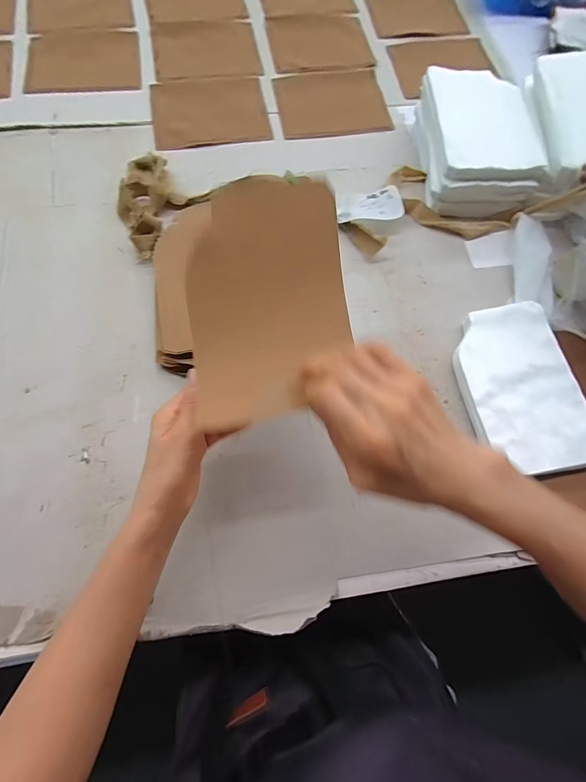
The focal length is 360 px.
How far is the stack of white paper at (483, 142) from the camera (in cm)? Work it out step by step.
Edges: (483, 71), (483, 217)
Physical size ≈ 21.0 cm
Size in the image = 217 - 71 = 146 px
Distance from the camera = focal length × physical size / size in the image = 360 × 21.0 / 146 = 51.8 cm
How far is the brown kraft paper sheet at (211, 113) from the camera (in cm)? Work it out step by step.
Edges: (152, 118), (265, 105)
Physical size ≈ 18.8 cm
Size in the image = √((265 - 152)² + (118 - 105)²) = 114 px
Distance from the camera = focal length × physical size / size in the image = 360 × 18.8 / 114 = 59.4 cm
